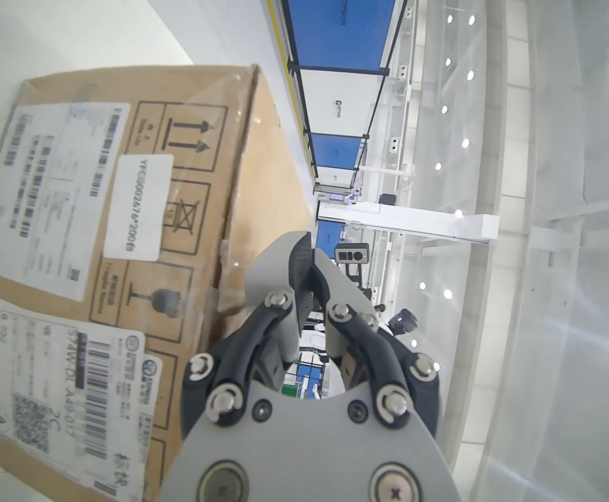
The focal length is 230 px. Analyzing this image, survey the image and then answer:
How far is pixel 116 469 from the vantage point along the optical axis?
0.091m

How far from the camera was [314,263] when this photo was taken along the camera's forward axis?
11.2 centimetres

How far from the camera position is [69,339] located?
99 millimetres

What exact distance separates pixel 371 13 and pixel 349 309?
2.755 m

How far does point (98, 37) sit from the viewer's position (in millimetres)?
158

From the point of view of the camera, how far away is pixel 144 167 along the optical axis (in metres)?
0.104

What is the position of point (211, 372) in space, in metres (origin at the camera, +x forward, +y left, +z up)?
(0.068, 0.030, -0.037)

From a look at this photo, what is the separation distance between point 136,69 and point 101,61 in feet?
0.367

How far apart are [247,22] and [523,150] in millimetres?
4650

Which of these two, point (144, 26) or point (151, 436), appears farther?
point (144, 26)

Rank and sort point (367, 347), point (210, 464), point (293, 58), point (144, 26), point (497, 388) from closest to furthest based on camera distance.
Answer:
1. point (210, 464)
2. point (367, 347)
3. point (144, 26)
4. point (293, 58)
5. point (497, 388)

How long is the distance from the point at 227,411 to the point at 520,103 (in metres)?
5.779

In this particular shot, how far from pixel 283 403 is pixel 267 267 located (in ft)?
0.162

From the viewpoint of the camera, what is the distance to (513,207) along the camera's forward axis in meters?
3.697

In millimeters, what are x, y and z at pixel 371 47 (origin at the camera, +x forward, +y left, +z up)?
(2149, -600, 2023)

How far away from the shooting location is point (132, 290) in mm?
98

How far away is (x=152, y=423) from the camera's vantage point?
0.302ft

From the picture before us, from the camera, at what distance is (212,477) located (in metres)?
0.047

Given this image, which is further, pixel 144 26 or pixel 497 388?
pixel 497 388

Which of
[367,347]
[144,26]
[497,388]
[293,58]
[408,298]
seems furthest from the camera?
[408,298]

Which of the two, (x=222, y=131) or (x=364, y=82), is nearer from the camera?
(x=222, y=131)

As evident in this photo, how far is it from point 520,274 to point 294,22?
4.824m

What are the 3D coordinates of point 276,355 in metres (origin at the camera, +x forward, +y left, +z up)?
(0.084, 0.013, -0.039)
